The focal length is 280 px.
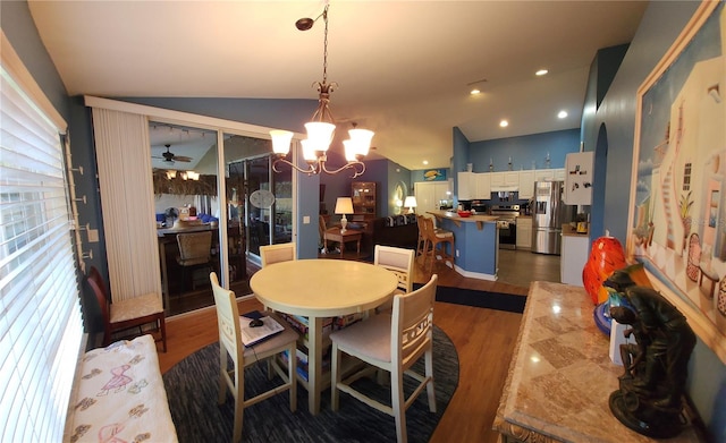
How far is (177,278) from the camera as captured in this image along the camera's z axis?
3.48 m

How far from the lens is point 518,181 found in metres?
6.71

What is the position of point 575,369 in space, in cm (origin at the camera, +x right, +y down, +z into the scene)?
(73, 51, 95)

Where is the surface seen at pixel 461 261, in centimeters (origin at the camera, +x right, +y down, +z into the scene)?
(171, 69, 487)

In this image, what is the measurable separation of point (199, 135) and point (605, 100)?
13.5 ft

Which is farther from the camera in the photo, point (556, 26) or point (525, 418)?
point (556, 26)

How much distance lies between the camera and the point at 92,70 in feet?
6.57

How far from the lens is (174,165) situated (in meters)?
3.09

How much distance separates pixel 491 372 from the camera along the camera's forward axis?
2.18 meters

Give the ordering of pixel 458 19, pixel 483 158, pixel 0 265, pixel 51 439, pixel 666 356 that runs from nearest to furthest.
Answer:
pixel 666 356 < pixel 0 265 < pixel 51 439 < pixel 458 19 < pixel 483 158

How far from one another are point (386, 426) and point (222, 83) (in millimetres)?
3104

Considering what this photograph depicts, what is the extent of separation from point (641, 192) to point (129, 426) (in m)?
2.50

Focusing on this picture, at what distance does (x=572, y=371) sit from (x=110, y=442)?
1.73 m

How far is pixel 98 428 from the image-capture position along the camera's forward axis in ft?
3.77

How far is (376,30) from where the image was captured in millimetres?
2055

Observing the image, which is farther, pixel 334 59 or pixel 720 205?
pixel 334 59

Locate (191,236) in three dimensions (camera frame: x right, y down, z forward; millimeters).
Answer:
(-2002, 172, 3250)

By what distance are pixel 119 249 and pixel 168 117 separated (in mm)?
1352

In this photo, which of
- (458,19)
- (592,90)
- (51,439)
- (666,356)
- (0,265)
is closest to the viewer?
(666,356)

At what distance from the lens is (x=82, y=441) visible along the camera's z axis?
1091mm

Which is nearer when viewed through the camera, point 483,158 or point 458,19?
point 458,19

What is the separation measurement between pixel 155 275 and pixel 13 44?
7.09ft

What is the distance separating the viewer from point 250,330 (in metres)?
1.78
